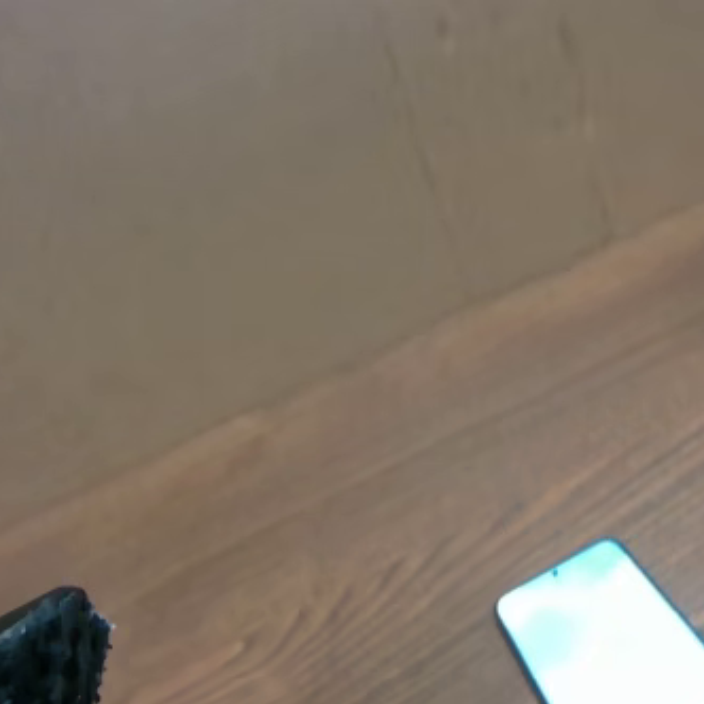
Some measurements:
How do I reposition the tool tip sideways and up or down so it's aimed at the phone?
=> Right: 8.7 cm and down: 17.7 cm
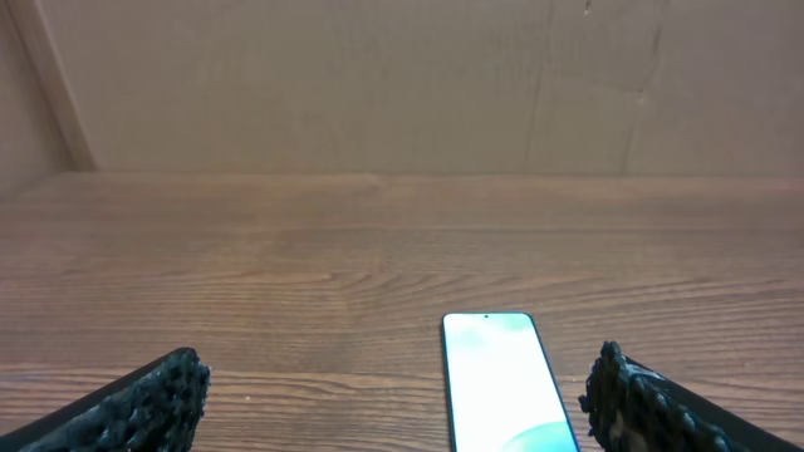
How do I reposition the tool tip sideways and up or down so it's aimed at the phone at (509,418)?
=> Right: 6.9 cm and down: 15.3 cm
